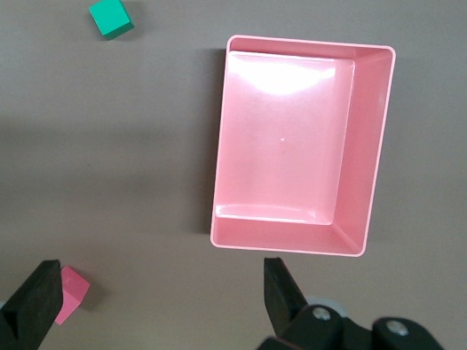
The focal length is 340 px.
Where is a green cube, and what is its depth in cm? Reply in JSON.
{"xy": [109, 13], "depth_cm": 53.1}
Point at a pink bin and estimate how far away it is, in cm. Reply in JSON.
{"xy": [304, 108], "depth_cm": 59.3}
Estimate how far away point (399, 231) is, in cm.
62.5
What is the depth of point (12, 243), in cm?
64.9
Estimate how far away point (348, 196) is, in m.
0.576
